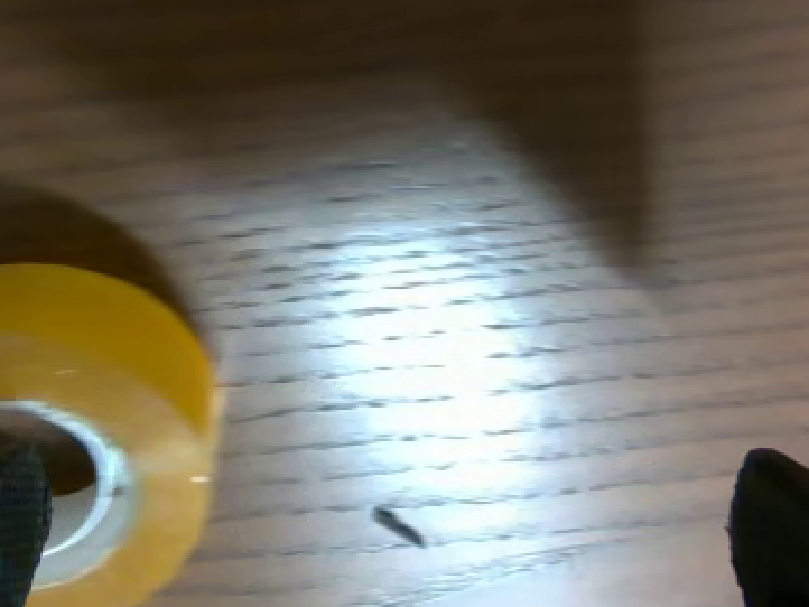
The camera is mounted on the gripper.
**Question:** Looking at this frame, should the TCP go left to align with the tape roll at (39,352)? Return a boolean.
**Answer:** True

